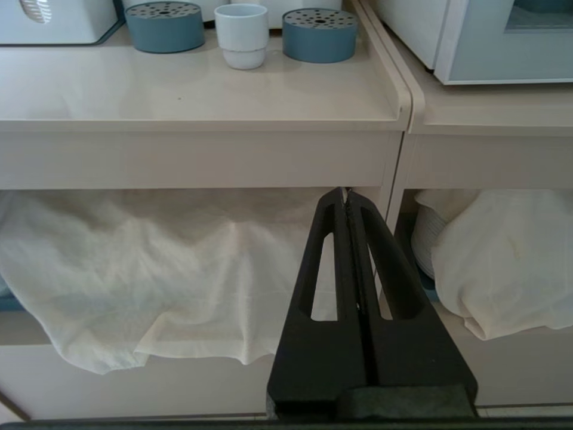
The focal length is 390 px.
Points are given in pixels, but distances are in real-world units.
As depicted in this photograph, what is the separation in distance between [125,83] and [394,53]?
0.373 metres

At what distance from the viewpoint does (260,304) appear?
763mm

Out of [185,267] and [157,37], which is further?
[185,267]

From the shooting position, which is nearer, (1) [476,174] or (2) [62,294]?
(1) [476,174]

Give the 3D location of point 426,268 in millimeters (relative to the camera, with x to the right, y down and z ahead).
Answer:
(300, 114, 815)

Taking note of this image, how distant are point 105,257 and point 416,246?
641mm

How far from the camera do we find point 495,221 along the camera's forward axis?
27.15 inches

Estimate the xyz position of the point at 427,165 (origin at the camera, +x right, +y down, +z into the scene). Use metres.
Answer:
(0.183, -0.064, 0.497)

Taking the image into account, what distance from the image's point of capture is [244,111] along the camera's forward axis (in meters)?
0.471

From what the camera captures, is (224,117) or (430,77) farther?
(430,77)

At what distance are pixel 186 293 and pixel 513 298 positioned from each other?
66.2cm

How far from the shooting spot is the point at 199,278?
29.81 inches

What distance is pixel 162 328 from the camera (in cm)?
78.9

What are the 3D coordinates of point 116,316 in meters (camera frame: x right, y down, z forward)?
(-0.342, 0.206, 0.805)

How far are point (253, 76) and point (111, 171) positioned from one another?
0.229 m

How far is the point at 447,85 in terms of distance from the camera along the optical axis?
52.7 centimetres

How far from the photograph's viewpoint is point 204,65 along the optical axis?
1.910 ft

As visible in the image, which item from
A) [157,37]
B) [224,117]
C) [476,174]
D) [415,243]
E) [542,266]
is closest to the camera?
[224,117]

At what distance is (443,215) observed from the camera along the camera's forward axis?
0.738 meters

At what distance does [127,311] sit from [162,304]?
0.245 feet

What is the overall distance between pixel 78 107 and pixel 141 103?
7.3 centimetres

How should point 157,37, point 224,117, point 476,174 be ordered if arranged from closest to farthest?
point 224,117 < point 476,174 < point 157,37

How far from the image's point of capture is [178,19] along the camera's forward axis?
60.0cm
